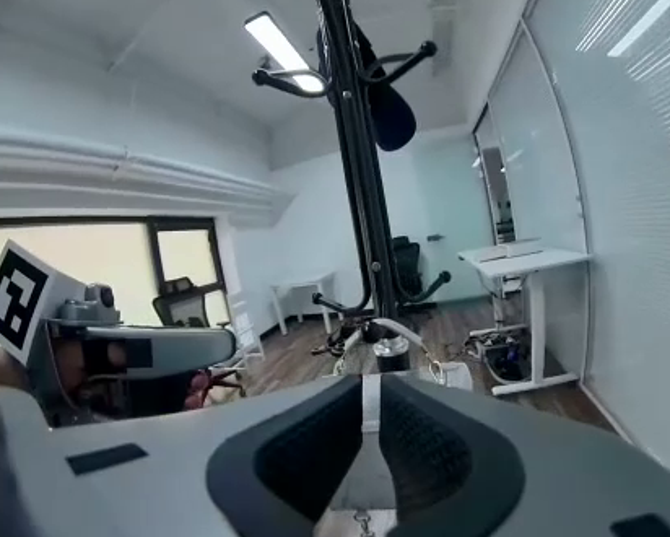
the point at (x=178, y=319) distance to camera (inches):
88.4
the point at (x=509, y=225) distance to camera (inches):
94.1
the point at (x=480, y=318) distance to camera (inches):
99.9
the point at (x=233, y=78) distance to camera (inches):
93.7
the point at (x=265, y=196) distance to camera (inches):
134.2
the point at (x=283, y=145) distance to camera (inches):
141.2
